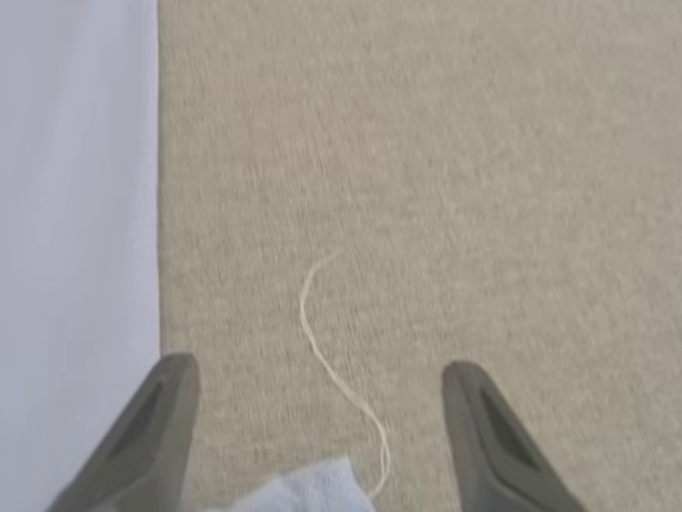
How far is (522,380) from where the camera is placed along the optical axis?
0.180 m

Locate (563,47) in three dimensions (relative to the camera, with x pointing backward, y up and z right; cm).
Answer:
(-25.5, 7.8, 8.5)

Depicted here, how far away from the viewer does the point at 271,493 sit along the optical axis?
0.155 m

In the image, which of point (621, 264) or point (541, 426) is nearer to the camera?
point (541, 426)

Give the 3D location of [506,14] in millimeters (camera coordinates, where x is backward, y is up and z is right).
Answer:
(-264, 94, 65)

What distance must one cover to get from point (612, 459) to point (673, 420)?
23 millimetres

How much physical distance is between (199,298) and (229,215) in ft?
0.101

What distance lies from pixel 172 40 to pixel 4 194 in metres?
0.091

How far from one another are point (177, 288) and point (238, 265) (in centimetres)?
2.0

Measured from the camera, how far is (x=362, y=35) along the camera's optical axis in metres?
0.254

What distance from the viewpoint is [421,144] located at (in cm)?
22.3

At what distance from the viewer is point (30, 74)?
0.793 ft

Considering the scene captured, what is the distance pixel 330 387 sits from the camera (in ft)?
0.566

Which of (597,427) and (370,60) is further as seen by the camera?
(370,60)

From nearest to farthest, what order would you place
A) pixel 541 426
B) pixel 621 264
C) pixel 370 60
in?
pixel 541 426 < pixel 621 264 < pixel 370 60

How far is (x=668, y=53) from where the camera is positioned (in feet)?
0.852

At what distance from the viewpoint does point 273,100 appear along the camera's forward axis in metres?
0.233
